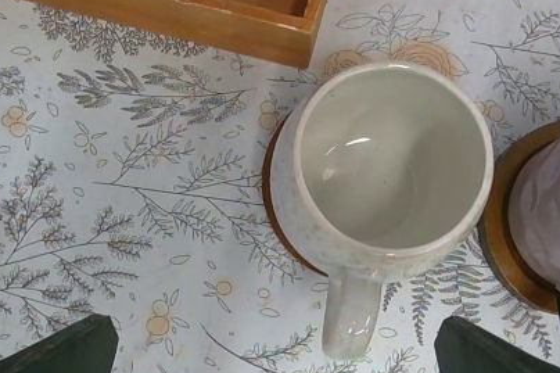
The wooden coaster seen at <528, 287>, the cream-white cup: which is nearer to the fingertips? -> cream-white cup
